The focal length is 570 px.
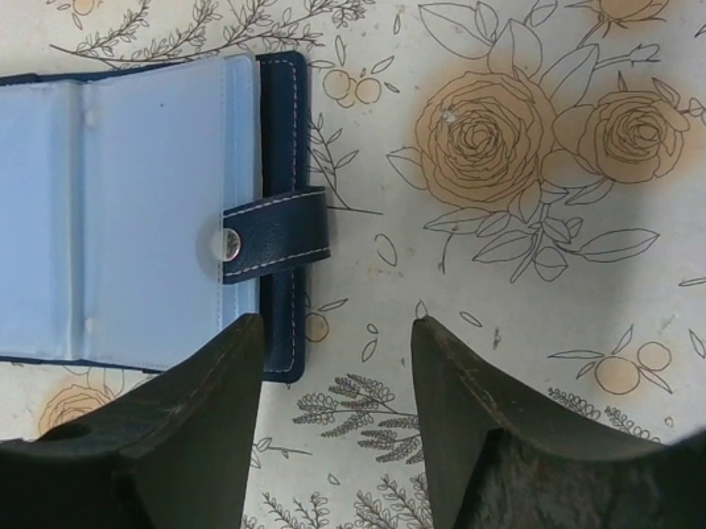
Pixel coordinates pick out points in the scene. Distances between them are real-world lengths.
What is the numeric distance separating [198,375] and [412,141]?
0.10m

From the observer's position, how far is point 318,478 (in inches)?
7.22

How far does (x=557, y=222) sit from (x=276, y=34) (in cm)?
10.7

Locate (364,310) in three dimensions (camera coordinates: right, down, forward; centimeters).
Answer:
(0.4, 1.4, 17.9)

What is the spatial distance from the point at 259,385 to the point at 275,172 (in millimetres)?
72

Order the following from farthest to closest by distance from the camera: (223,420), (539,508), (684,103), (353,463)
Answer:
(353,463)
(684,103)
(223,420)
(539,508)

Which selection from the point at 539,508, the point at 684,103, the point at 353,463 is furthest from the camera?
the point at 353,463

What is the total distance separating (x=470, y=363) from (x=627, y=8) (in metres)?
0.12

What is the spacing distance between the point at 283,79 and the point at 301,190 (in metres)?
0.04

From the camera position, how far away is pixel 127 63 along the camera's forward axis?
19.9cm

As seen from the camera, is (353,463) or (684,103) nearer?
(684,103)

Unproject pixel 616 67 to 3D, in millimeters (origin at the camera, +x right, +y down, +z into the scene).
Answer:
(74, -55, 161)

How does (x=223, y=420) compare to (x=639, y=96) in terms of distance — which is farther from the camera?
(x=639, y=96)

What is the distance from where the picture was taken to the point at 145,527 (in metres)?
0.06

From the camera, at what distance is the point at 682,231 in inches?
6.21

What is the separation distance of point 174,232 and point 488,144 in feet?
0.32

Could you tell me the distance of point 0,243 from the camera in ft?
0.65

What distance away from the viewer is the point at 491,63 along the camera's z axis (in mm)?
169

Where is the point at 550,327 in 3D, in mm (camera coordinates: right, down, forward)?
(57, 18, 166)

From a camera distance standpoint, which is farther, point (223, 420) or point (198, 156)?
point (198, 156)

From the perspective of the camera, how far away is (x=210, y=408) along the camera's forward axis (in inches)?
3.48

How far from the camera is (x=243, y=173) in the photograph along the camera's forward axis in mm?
167

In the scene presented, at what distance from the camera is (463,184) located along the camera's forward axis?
0.562 ft
